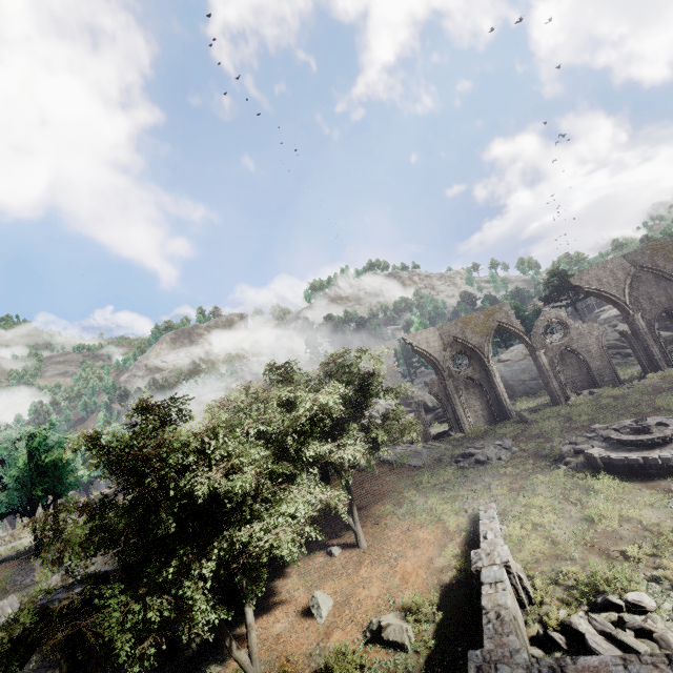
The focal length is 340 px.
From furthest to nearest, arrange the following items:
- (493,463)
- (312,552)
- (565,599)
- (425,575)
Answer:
(493,463), (312,552), (425,575), (565,599)

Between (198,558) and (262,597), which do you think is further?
(262,597)

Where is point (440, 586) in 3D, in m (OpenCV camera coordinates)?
(3.96, 9.54, 12.86)

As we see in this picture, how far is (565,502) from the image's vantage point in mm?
15227

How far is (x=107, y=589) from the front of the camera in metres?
9.40

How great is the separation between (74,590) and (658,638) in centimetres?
1495

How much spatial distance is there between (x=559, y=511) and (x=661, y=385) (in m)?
16.5

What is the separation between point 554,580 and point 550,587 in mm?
548

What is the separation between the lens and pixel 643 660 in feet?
21.0

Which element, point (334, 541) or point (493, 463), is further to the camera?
point (493, 463)

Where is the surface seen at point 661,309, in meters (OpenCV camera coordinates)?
(26.14, -2.15, 27.03)

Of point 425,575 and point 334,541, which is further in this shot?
point 334,541

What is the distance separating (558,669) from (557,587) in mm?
5479

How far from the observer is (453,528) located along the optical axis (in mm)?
15906

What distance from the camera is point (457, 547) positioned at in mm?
14680

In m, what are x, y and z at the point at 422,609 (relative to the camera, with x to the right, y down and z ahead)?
(3.00, 9.57, 11.80)

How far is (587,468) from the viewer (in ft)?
55.2

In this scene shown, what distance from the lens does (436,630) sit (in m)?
11.1

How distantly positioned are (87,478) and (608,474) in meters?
43.7

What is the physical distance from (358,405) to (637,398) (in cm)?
2026

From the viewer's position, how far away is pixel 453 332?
102 ft

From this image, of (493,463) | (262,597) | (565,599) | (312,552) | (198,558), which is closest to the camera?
(198,558)

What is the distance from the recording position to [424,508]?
1853cm
